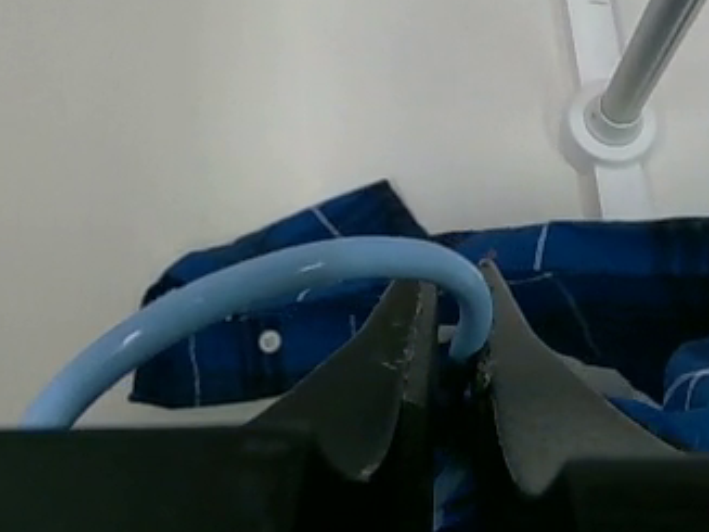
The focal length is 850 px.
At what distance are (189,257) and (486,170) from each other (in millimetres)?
190

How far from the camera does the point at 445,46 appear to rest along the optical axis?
1.824 ft

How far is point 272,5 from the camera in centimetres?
57.8

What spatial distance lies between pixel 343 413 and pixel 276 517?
0.168ft

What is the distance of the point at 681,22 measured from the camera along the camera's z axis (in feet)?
1.227

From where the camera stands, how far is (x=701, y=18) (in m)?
0.542

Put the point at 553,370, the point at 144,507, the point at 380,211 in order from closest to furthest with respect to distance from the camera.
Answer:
the point at 144,507
the point at 553,370
the point at 380,211

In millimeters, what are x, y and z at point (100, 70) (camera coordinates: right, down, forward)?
(-170, -132, 578)

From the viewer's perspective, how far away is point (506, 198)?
1.714 feet

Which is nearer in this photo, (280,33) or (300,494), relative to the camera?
(300,494)

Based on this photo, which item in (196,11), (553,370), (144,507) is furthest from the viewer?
(196,11)

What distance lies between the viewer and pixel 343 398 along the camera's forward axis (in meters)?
0.090

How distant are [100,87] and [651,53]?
1.181ft

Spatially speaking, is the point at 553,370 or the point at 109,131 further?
the point at 109,131

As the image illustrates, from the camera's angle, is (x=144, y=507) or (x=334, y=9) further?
(x=334, y=9)

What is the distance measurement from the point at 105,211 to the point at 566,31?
32.3 cm

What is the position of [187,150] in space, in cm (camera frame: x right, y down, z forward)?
(-10.7, -7.5, 55.5)

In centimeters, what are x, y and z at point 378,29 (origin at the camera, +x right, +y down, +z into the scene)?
(1.6, -16.1, 56.5)

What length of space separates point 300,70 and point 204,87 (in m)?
0.064

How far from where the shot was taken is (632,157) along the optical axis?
1.630ft

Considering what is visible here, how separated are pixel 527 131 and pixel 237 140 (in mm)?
188

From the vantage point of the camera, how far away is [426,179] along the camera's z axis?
532mm

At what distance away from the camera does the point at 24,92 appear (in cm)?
57.9
